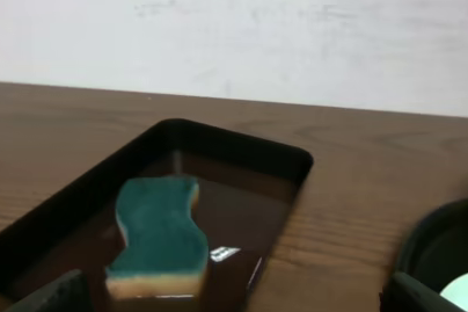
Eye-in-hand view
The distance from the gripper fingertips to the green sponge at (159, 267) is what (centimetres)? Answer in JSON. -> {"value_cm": 19.3}
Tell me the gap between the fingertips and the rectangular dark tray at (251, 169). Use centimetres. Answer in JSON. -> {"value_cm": 34.0}
